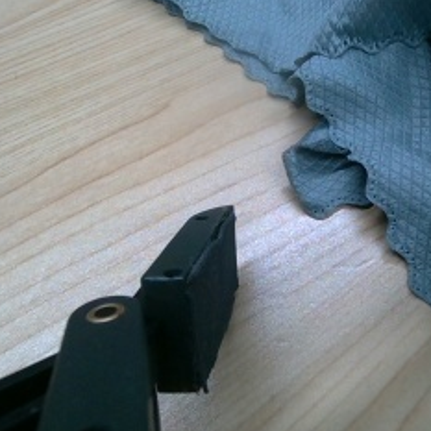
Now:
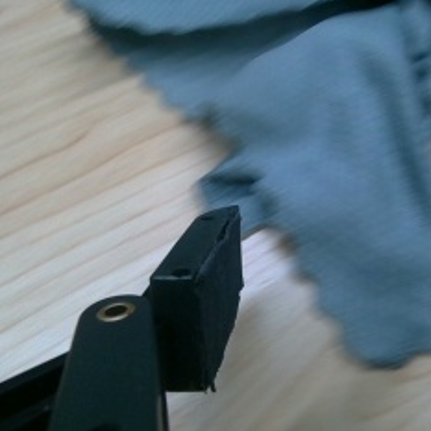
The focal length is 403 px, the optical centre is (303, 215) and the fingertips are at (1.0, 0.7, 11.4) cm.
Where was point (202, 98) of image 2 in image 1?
[286, 67]
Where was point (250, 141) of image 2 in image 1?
[339, 112]
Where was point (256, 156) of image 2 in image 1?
[345, 127]
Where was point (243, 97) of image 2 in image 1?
[330, 66]
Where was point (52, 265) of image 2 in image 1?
[141, 236]
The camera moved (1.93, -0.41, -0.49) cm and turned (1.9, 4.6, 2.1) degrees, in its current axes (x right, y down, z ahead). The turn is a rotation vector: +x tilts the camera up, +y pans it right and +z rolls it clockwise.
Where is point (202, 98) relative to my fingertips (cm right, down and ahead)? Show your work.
Match in image 1: (286, 67)
Lens distortion: small
Without the rotation = (286, 67) rotated by (-1.9, -4.6, -2.1) degrees = (249, 82)
Parallax in x = 249 - 202 = 47 px
Pixels from centre = 249 - 303 = -54 px
Depth = (focal length * move right - pixels from centre * move ahead) / parallax = (403 * 1.93 - (-54) * (-0.49)) / 47 = (777.79 - 26.46) / 47 = 751.33 / 47 = 16.0 cm
Right of the camera = (x - centre x) * depth / focal length = (202 - 303) * 16.0 / 403 = -4.0 cm
Down from the camera = (y - centre y) * depth / focal length = (98 - 215) * 16.0 / 403 = -4.6 cm
From the fingertips = (right, down, depth) - fingertips = (-4.0, -4.6, 16.0) - (1.0, 0.7, 11.4) = (-5.0, -5.3, 4.6) cm
Between the fingers? no
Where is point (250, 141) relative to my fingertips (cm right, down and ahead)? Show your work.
Match in image 1: (339, 112)
Lens distortion: small
Without the rotation = (339, 112) rotated by (-1.9, -4.6, -2.1) degrees = (303, 126)
Parallax in x = 303 - 250 = 53 px
Pixels from centre = 303 - 303 = 0 px
Depth = (focal length * move right - pixels from centre * move ahead) / parallax = (403 * 1.93 - 0 * (-0.49)) / 53 = (777.79 - 0) / 53 = 777.79 / 53 = 14.7 cm
Right of the camera = (x - centre x) * depth / focal length = (250 - 303) * 14.7 / 403 = -1.9 cm
Down from the camera = (y - centre y) * depth / focal length = (141 - 215) * 14.7 / 403 = -2.7 cm
From the fingertips = (right, down, depth) - fingertips = (-1.9, -2.7, 14.7) - (1.0, 0.7, 11.4) = (-2.9, -3.4, 3.3) cm
Between the fingers? no
